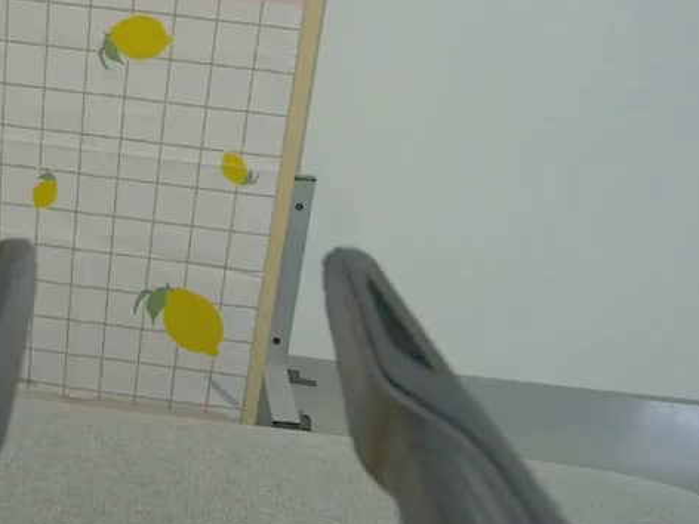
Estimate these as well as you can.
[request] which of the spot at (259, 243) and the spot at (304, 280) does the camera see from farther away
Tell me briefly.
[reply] Farther: the spot at (304, 280)
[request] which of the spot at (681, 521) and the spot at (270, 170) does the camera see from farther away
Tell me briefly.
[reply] Farther: the spot at (270, 170)
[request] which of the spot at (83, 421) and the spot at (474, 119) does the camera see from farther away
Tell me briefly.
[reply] Farther: the spot at (474, 119)
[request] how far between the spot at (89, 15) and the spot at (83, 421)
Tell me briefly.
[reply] Close to 53.6 centimeters.
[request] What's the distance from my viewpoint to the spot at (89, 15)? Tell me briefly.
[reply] Somewhere near 78.2 centimeters.
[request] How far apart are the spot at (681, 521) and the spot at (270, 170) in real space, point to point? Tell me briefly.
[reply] Roughly 54.1 centimeters in a straight line.
